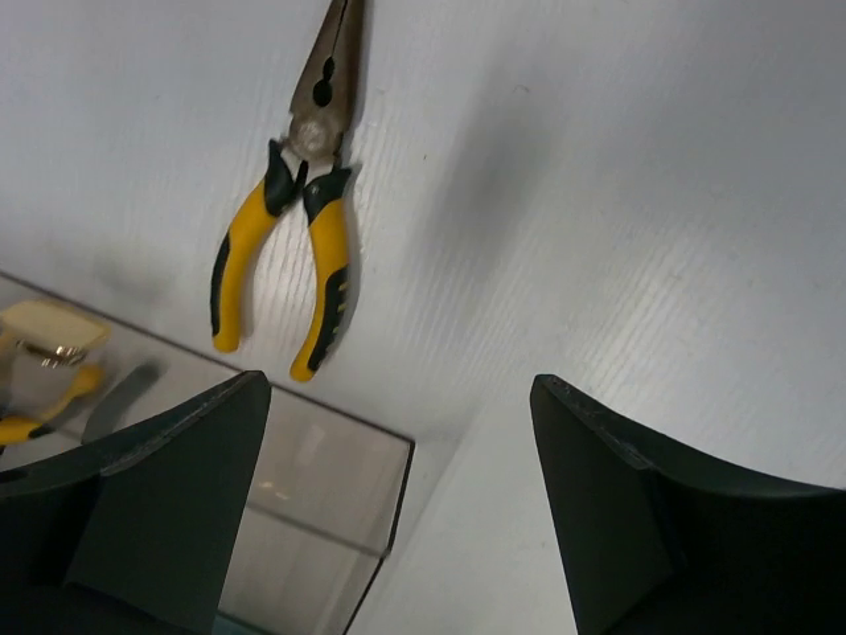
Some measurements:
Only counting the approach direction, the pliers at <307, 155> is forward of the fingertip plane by 0.089 m.
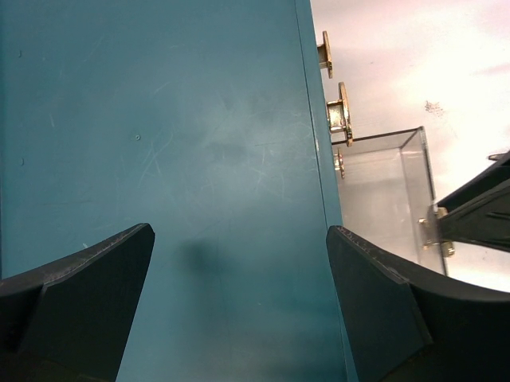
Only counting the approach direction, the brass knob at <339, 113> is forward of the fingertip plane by 0.081 m.
